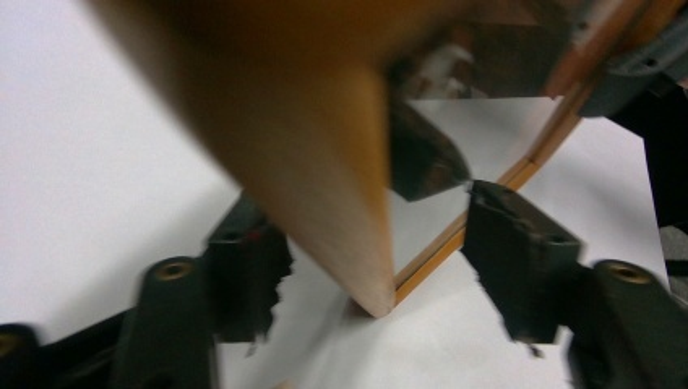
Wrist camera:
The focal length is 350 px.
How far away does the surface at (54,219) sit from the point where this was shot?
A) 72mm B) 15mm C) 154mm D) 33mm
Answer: C)
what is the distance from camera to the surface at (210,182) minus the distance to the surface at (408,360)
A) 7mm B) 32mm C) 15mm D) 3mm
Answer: B)
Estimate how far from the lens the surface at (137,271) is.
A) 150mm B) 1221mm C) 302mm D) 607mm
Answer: A)
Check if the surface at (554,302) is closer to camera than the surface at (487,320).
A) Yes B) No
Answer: A)
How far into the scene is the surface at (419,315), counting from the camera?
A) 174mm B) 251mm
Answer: A)
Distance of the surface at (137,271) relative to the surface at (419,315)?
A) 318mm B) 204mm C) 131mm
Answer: C)
